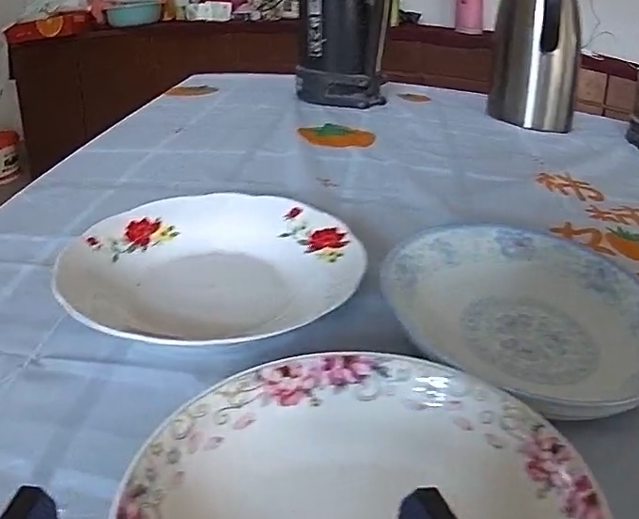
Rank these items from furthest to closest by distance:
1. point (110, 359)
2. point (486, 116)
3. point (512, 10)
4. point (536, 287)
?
1. point (486, 116)
2. point (512, 10)
3. point (536, 287)
4. point (110, 359)

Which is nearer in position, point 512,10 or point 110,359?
point 110,359

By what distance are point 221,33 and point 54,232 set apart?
219.7cm

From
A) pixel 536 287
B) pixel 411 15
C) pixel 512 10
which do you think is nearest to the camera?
pixel 536 287

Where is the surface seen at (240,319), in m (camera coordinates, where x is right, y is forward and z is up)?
(-0.044, 0.321, -0.033)

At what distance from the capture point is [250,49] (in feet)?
7.89

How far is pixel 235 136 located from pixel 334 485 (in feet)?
1.60

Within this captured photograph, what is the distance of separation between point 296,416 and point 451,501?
7.5 cm

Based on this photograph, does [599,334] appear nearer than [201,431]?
No

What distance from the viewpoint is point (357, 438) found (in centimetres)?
23.5

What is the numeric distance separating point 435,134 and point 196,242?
402 mm

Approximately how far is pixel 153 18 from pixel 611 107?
2.15 metres

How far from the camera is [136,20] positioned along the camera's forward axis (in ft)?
8.32

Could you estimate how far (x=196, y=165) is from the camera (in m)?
0.55

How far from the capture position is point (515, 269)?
0.37m

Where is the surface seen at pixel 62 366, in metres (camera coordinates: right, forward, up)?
(-0.134, 0.278, -0.054)

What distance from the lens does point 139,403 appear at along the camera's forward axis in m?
0.26

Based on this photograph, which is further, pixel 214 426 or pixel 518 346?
pixel 518 346

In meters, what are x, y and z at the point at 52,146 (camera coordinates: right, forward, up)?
(-1.348, 2.724, 0.622)

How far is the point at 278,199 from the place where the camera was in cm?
39.8

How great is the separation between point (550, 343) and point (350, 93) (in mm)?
544

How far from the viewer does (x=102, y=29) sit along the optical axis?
248.3 centimetres

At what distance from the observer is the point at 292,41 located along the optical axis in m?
2.37
